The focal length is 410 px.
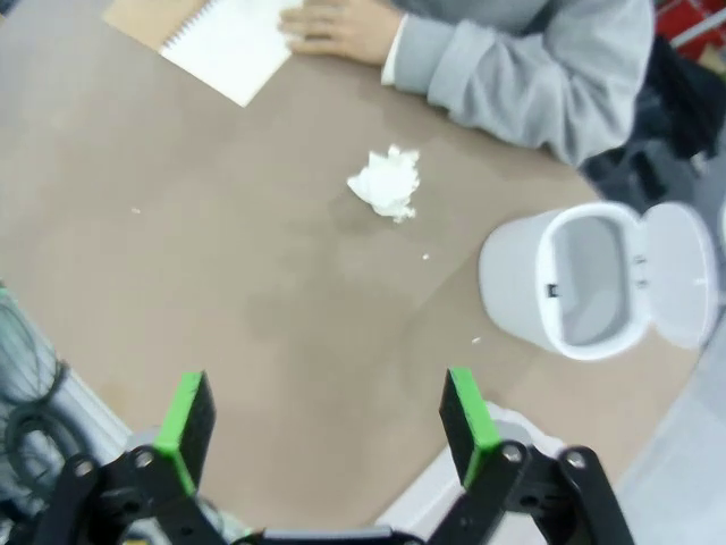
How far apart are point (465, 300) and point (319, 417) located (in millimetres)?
206

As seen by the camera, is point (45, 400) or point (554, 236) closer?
point (554, 236)

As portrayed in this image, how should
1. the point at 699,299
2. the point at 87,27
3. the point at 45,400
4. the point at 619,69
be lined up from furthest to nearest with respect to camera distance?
the point at 45,400
the point at 87,27
the point at 619,69
the point at 699,299

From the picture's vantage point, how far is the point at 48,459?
535mm

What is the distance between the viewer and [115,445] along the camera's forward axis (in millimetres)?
555

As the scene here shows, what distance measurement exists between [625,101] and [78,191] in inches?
25.30

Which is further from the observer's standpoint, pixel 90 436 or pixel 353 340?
pixel 90 436

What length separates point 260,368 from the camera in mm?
430

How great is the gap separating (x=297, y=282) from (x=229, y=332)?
92 millimetres

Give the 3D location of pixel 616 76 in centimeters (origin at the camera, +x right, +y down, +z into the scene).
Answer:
(27.1, -22.0, 34.6)

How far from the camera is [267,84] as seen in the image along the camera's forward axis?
41.9cm

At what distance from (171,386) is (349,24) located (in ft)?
1.460

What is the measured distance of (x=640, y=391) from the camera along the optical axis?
0.471 m

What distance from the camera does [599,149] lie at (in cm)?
40.4

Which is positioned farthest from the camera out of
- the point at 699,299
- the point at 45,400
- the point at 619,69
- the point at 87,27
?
the point at 45,400

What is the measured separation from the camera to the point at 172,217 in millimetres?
416

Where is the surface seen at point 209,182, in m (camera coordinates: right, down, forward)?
(-0.167, -0.108, 0.418)

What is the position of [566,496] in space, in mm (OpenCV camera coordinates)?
(50, 53, 83)

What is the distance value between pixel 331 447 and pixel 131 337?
261 millimetres

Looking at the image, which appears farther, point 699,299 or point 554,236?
point 554,236

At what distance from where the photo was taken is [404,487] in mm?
448

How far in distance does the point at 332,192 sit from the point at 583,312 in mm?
296

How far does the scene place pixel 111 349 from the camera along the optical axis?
16.36 inches
